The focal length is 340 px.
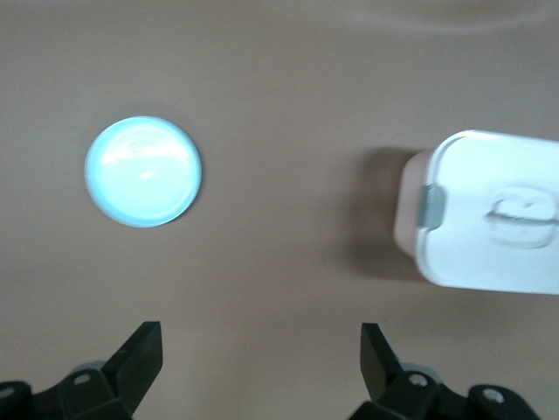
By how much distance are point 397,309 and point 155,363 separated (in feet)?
2.038

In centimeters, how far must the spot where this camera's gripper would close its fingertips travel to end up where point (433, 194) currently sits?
41.4

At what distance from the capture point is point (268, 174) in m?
0.614

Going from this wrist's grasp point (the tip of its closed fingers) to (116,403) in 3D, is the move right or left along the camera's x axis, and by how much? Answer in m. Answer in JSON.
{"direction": "left", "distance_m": 0.032}

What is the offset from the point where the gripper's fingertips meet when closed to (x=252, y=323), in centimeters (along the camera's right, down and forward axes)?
(-4.6, 14.6, 48.0)

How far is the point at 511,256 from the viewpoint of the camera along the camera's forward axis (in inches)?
20.74

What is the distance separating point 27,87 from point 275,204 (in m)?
0.451

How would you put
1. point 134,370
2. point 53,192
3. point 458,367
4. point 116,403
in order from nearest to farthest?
point 116,403, point 134,370, point 53,192, point 458,367

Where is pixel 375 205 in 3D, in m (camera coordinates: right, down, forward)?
(0.177, -0.016, 0.647)

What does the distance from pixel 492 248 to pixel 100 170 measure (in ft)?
2.120

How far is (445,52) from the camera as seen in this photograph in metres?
0.627

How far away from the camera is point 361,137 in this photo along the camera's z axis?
627 millimetres

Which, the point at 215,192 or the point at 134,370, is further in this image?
the point at 215,192

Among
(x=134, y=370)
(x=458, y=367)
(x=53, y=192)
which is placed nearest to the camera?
(x=134, y=370)

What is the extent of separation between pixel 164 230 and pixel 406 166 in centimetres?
45.7

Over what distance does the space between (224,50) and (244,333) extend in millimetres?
514

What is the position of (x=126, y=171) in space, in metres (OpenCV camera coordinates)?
(-0.266, -0.071, 0.575)

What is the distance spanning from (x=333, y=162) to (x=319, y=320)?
1.004 feet

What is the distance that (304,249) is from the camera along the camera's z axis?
0.640 meters

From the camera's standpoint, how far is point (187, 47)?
0.571 meters

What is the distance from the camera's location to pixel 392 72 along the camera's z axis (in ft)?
2.032

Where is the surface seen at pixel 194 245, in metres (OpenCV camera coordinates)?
(-0.159, 0.057, 0.612)

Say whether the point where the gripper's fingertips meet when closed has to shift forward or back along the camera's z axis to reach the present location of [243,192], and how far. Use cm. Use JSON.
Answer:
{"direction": "forward", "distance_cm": 44.8}

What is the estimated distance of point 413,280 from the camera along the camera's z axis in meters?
0.676

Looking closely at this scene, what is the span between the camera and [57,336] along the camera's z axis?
0.601m

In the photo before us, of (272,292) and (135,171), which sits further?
(272,292)
